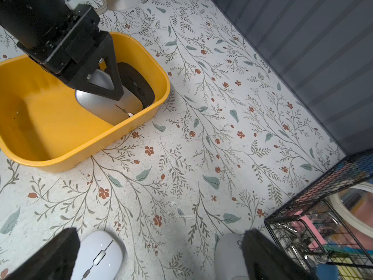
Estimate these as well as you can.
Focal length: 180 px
In the image, to point at the white mouse at pixel 96,258, up or down for the end effector?
Shift down, then it points at the white mouse at pixel 96,258.
With 10 cm more along my pointing direction, would I still be short of the white mouse at pixel 96,258? True or false?
False.
Horizontally speaking, is the white mouse at pixel 96,258 right of the tool tip? True or false?
False.
